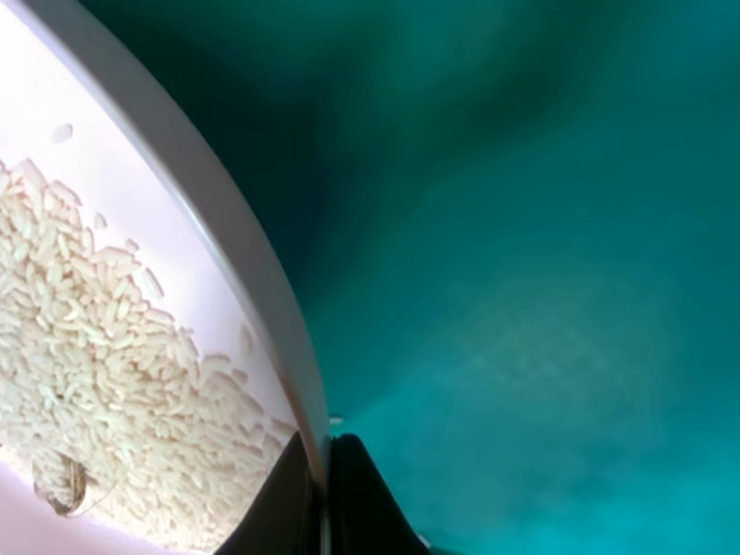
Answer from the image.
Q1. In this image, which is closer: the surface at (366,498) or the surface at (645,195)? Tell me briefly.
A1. It looks like the surface at (366,498) is nearer.

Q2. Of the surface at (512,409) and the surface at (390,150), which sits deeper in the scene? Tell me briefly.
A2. The surface at (512,409) sits farther back.

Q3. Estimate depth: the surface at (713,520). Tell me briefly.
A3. 15.1 cm from the camera.

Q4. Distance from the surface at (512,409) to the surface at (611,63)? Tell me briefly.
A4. They're about 9.6 cm apart.

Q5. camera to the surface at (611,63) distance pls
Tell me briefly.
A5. I'd estimate 10.6 cm.

